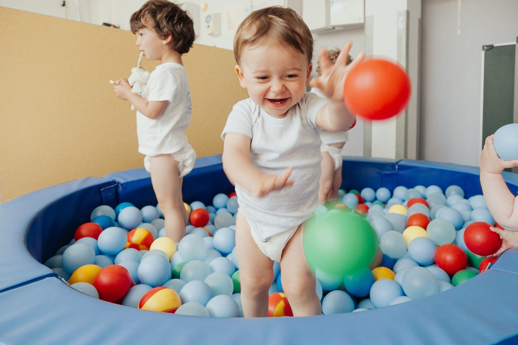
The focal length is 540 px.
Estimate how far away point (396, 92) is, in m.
0.692
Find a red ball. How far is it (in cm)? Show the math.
Location: (377, 89)
Opposite edges: (343, 93), (411, 86)
Size in the image = sqrt((411 - 343)**2 + (93 - 86)**2) = 68 px
Actual size ~ 8.8 cm
Distance = focal length * actual size / size in the image = 540 * 8.8 / 68 = 69.9 cm
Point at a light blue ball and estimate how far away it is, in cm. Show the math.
Location: (419, 283)
Opposite edges: (403, 280), (438, 286)
Size in the image = sqrt((438 - 403)**2 + (286 - 280)**2) = 36 px
Actual size ~ 6.6 cm
Distance = focal length * actual size / size in the image = 540 * 6.6 / 36 = 99.0 cm
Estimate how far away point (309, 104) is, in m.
0.857
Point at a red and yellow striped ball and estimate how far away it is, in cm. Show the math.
Location: (160, 300)
Opposite edges: (139, 302), (180, 300)
Size in the image = sqrt((180 - 139)**2 + (302 - 300)**2) = 41 px
Actual size ~ 7.5 cm
Distance = focal length * actual size / size in the image = 540 * 7.5 / 41 = 98.8 cm
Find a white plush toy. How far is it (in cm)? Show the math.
Location: (138, 78)
Opposite edges: (134, 109), (142, 51)
Size in the image = sqrt((142 - 134)**2 + (109 - 51)**2) = 59 px
Actual size ~ 15.0 cm
Distance = focal length * actual size / size in the image = 540 * 15.0 / 59 = 137.3 cm
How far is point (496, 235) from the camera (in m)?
1.003
